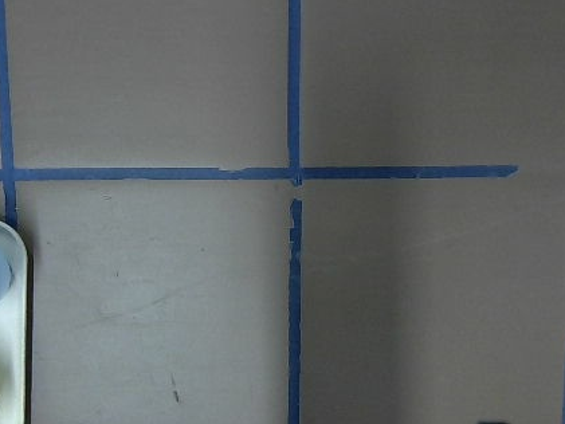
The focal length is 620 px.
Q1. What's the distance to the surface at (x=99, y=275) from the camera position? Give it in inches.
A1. 20.4 in

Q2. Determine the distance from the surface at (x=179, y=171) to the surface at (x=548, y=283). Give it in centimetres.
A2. 32.8 cm

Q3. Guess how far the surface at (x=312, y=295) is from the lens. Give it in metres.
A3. 0.535 m

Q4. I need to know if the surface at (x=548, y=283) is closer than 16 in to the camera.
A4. nope

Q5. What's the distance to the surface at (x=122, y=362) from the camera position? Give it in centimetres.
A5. 52.9 cm

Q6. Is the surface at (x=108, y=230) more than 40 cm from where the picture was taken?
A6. yep

